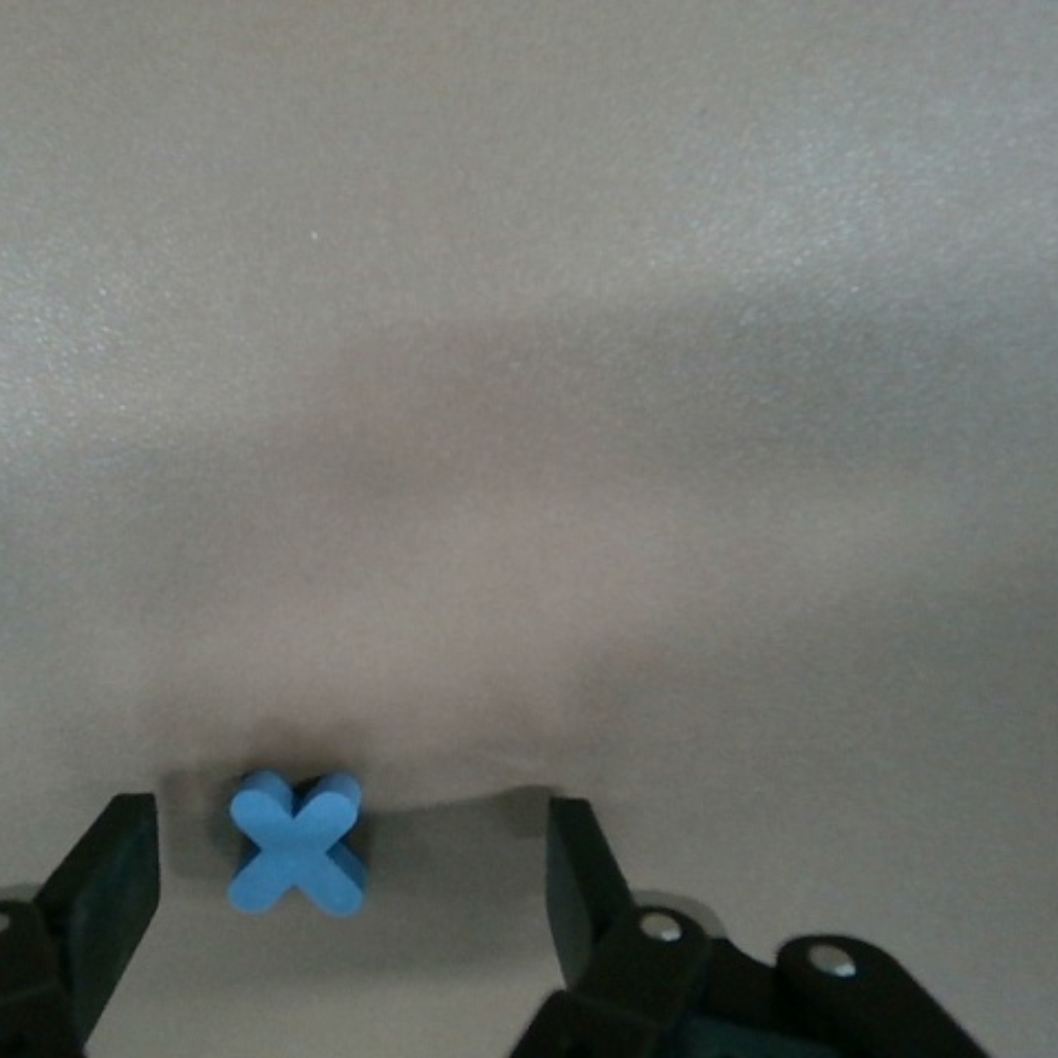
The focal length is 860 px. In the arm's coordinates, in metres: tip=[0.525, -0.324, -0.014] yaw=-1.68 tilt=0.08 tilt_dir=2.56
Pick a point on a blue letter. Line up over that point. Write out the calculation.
Blue letter: pixel (294, 840)
Where the gripper would land: (350, 861)
Gap right in the picture ≈ -0.008 m
Gap up in the picture ≈ 0.011 m
Picture right, in the arm's axes = (cos(yaw), sin(yaw)) = (cos(-1.68), sin(-1.68)) = (-0.109, -0.994)
Picture up, in the arm's axes = (-sin(yaw), cos(yaw)) = (0.994, -0.109)
Move = gap right * picture right + gap up * picture up = -0.008 * (-0.109, -0.994) + 0.011 * (0.994, -0.109) = (0.012, 0.007) m
Goal = tip + move = (0.525, -0.324) + (0.012, 0.007) = (0.537, -0.317) m
Length of the move = sqrt(0.012^2 + 0.007^2) = 0.014 m
Lined up before the move (within 0.02 m)? 0.014 < 0.02, so yes
